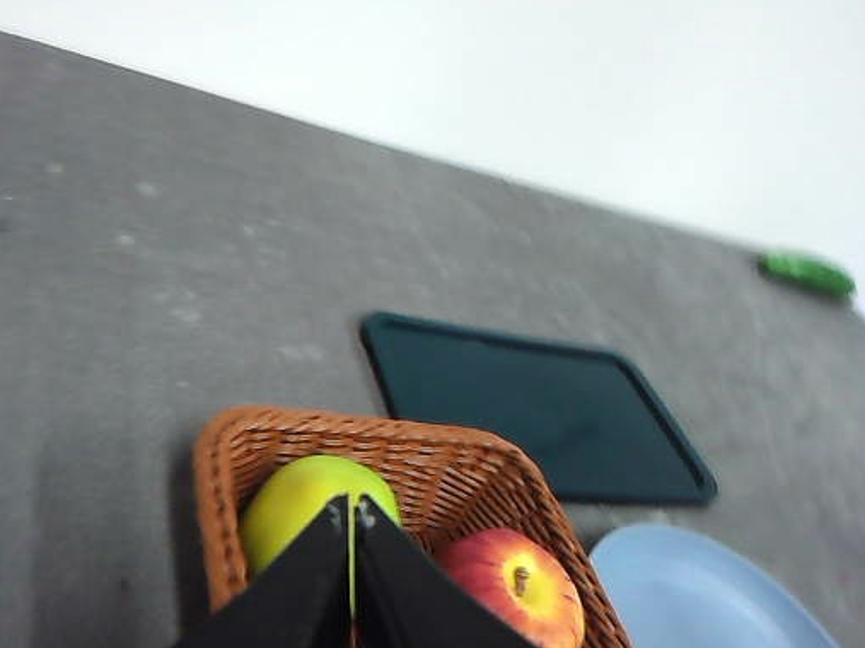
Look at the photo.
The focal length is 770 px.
Considering only the image's vertical axis, the way the brown wicker basket located at <463, 481> lies from the plate located at <693, 602> is up.
For it to be horizontally centred in the picture, the plate located at <693, 602> would have to travel to the left.
The sideways direction that takes the gripper away from the brown wicker basket located at <463, 481> is left.
